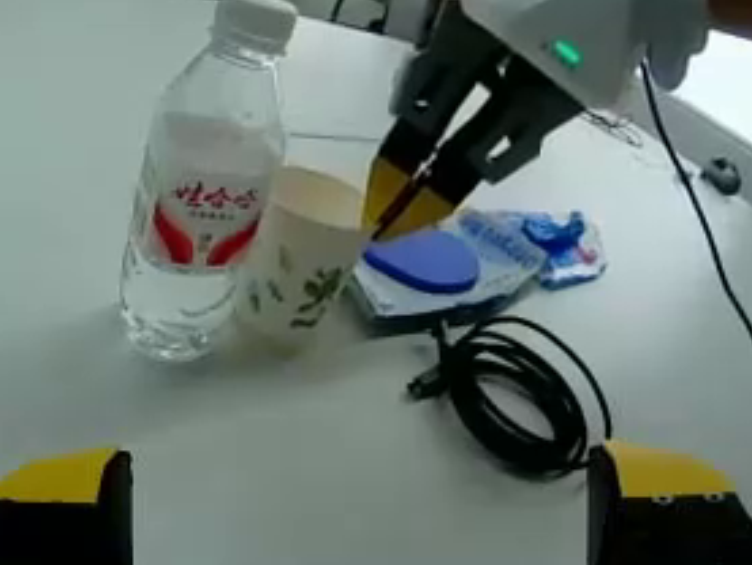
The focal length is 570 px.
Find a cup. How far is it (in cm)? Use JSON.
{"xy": [310, 237], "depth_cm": 27.4}
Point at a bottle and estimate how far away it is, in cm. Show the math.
Location: (215, 148)
Opposite edges: (147, 154), (266, 194)
Size in the image = sqrt((266 - 147)^2 + (194 - 154)^2) = 126 px
Actual size ≈ 5.2 cm
Depth = focal length * actual size / size in the image = 570 * 5.2 / 126 = 23.5 cm
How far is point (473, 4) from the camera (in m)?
0.204
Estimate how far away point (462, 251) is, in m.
0.474
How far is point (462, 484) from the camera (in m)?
0.265
